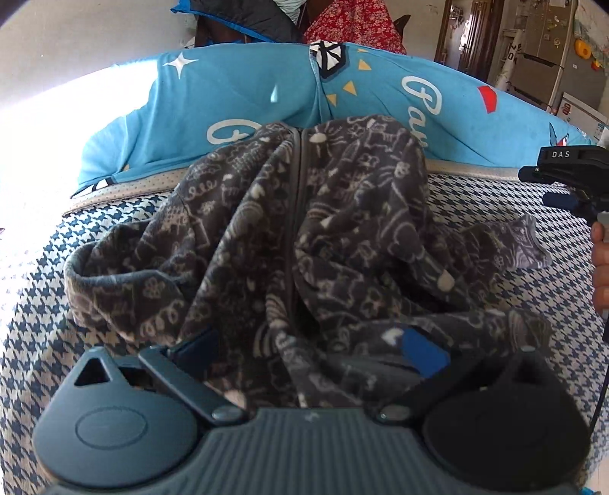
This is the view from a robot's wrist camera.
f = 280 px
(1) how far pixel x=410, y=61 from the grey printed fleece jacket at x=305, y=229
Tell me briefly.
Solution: Around 36.8 centimetres.
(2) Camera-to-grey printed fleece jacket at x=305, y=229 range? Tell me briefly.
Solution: Roughly 24.7 centimetres.
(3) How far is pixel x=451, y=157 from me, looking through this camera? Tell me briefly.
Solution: I'd say 46.1 centimetres.
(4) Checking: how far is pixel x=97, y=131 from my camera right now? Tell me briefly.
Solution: It's roughly 30.3 centimetres from the lens.
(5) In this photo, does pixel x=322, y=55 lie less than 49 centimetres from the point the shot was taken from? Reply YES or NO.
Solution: YES
